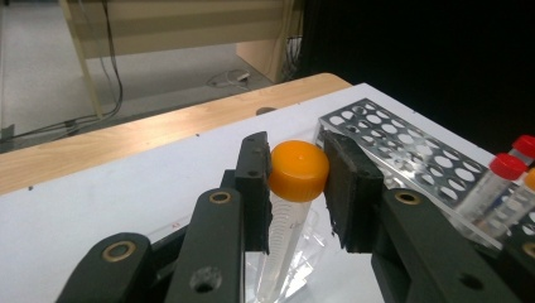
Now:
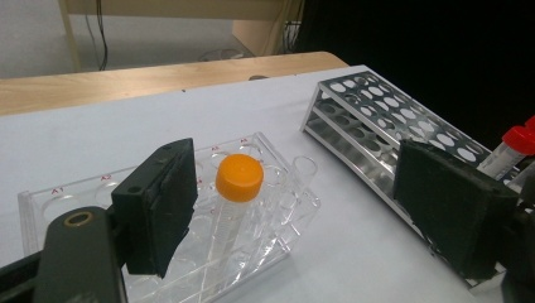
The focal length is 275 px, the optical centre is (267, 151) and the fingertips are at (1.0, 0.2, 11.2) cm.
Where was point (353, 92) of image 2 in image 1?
[352, 124]
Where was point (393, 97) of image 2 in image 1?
[390, 123]
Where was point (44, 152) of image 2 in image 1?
[85, 210]
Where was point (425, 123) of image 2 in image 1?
[423, 146]
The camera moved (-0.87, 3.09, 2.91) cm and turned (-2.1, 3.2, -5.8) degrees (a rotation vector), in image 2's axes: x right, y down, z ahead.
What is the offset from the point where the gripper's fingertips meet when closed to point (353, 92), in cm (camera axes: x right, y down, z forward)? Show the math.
In image 1: (352, 124)
Lens distortion: small
Corrected for the turn = (352, 124) rotated by (2.1, -3.2, 5.8) degrees = (338, 122)
Shift in y = 122 - 92 = 30 px
Pixels from centre = 122 - 151 = -29 px
Depth = (focal length * move down - pixels from centre * move ahead) / shift = (275 * 3.09 - (-29) * 2.91) / 30 = (849.75 - (-84.39)) / 30 = 934.14 / 30 = 31.1 cm
Right of the camera = (x - centre x) * depth / focal length = (353 - 267) * 31.1 / 275 = 9.7 cm
Down from the camera = (y - centre y) * depth / focal length = (92 - 151) * 31.1 / 275 = -6.7 cm
Offset = (right, down, depth) - fingertips = (9.7, -6.7, 31.1) - (1.0, 0.2, 11.2) = (8.7, -6.9, 19.9) cm
Would closing now pinch that exact spot? no
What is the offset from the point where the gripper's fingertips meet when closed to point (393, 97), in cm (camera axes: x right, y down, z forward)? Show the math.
In image 1: (390, 123)
Lens distortion: small
Corrected for the turn = (390, 123) rotated by (2.1, -3.2, 5.8) degrees = (375, 125)
Shift in y = 125 - 97 = 28 px
Pixels from centre = 125 - 151 = -26 px
Depth = (focal length * move down - pixels from centre * move ahead) / shift = (275 * 3.09 - (-26) * 2.91) / 28 = (849.75 - (-75.66)) / 28 = 925.41 / 28 = 33.1 cm
Right of the camera = (x - centre x) * depth / focal length = (393 - 267) * 33.1 / 275 = 15.2 cm
Down from the camera = (y - centre y) * depth / focal length = (97 - 151) * 33.1 / 275 = -6.5 cm
Offset = (right, down, depth) - fingertips = (15.2, -6.5, 33.1) - (1.0, 0.2, 11.2) = (14.2, -6.7, 21.9) cm
Would closing now pinch that exact spot? no
